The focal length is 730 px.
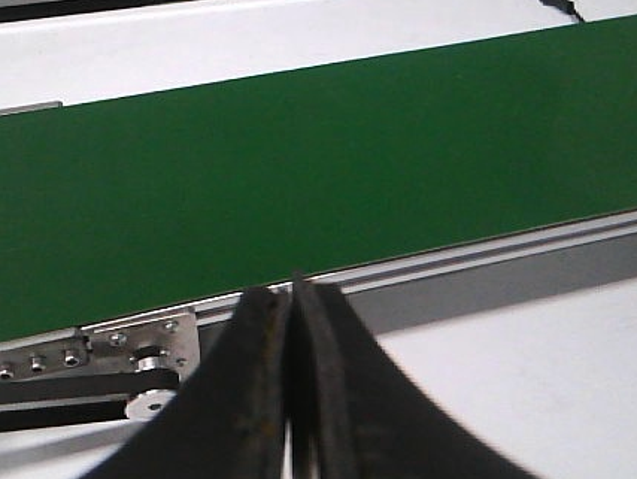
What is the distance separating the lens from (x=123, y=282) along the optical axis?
0.35 metres

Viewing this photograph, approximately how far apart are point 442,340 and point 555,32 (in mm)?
221

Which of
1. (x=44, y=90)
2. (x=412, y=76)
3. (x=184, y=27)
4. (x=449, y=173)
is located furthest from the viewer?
(x=184, y=27)

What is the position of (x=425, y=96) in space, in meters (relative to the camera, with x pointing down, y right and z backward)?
(-0.087, 0.065, -0.442)

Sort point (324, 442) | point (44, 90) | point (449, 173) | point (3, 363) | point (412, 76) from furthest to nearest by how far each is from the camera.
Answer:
1. point (44, 90)
2. point (412, 76)
3. point (449, 173)
4. point (3, 363)
5. point (324, 442)

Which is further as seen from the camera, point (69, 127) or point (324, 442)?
point (69, 127)

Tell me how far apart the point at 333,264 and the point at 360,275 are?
0.01 metres

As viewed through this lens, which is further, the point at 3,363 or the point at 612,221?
the point at 612,221

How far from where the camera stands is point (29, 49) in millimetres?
554

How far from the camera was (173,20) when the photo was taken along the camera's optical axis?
585mm

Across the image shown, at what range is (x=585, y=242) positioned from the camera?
401 mm

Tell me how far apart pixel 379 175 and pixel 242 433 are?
337 millimetres

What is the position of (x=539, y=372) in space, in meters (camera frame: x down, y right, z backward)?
(0.071, 0.120, -0.418)

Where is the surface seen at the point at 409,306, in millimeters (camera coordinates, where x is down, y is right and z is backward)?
(36, 50, -411)

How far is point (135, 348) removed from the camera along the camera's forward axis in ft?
1.16

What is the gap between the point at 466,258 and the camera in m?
0.38

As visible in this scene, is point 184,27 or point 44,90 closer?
point 44,90

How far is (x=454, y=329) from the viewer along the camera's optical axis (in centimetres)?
43.2

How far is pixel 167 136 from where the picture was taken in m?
0.41

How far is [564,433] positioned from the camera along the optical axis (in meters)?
0.40

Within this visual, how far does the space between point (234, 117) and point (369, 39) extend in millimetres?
202

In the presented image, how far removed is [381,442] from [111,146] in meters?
0.36

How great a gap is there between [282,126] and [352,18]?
216 millimetres
